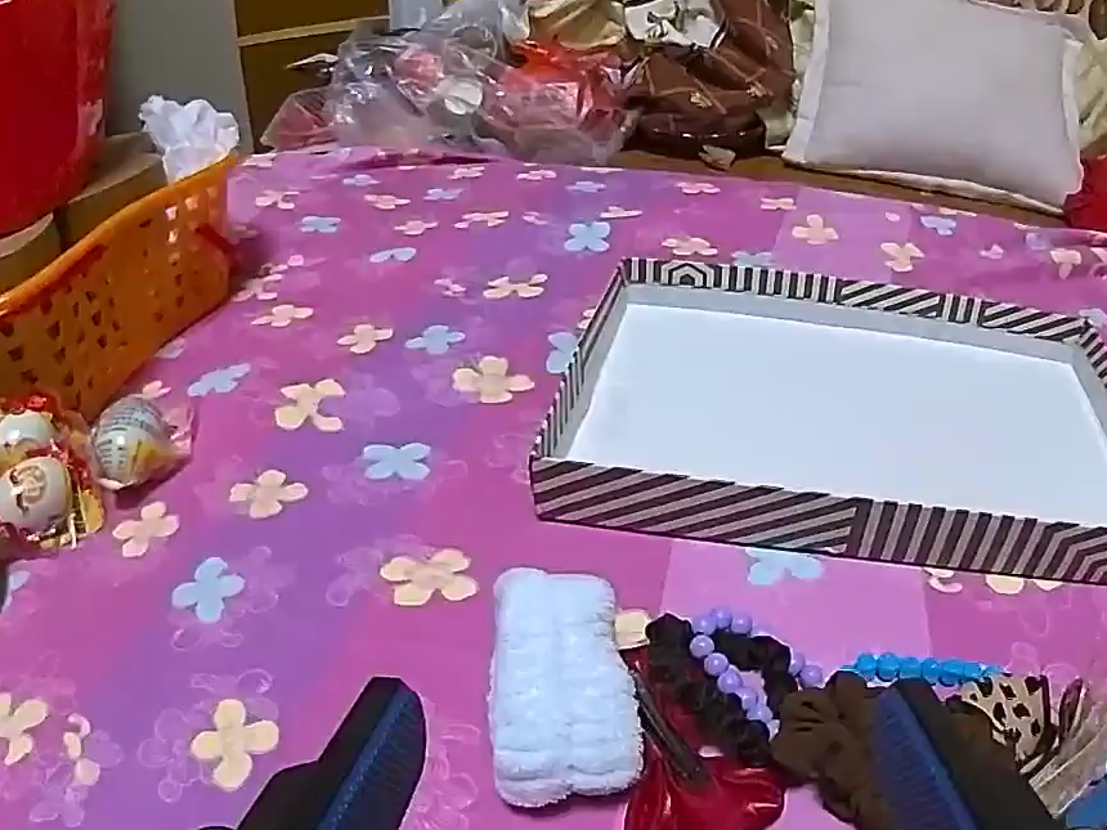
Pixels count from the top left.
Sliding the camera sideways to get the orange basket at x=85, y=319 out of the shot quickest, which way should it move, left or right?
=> right
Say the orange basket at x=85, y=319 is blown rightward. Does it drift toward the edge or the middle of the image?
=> the middle
